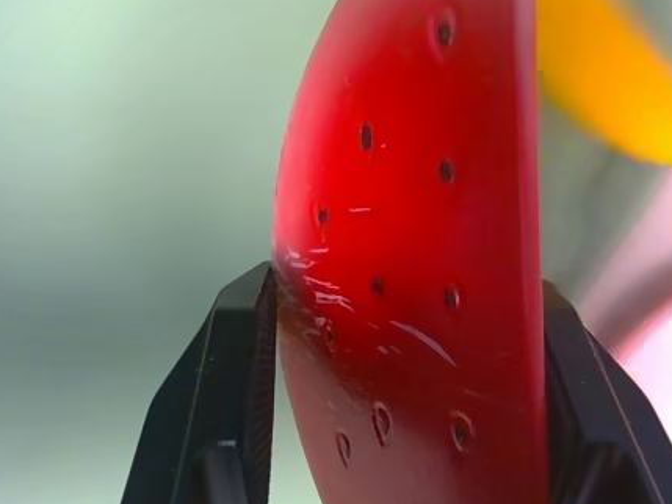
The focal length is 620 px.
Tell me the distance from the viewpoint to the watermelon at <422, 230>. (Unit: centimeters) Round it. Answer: About 9 centimeters.
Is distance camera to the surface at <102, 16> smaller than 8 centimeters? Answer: No.
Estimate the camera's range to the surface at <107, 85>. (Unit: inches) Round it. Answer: Estimated at 7 inches.
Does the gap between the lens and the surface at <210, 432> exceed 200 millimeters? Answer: No.
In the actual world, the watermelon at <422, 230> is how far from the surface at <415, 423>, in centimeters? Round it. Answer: It comes to 3 centimeters.
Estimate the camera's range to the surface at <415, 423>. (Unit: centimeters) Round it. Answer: Roughly 10 centimeters from the viewpoint.
